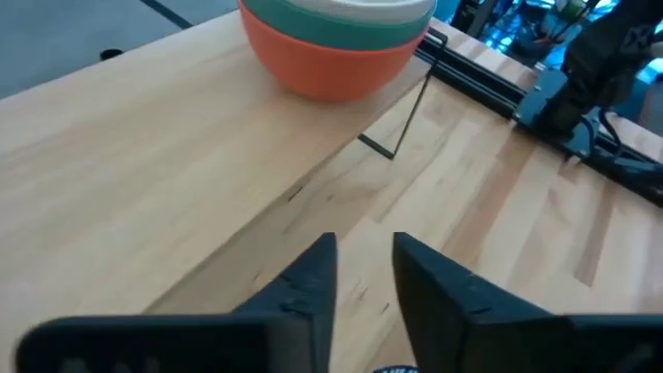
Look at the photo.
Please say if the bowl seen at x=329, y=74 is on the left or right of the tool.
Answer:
left
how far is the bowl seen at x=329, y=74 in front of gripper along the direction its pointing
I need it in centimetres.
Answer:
about 15.9 cm
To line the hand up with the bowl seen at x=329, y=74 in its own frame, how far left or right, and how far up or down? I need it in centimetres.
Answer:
left 1.4 cm; up 5.2 cm
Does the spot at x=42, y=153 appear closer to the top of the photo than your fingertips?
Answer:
yes
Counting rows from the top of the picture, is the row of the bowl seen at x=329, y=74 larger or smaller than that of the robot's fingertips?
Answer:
smaller
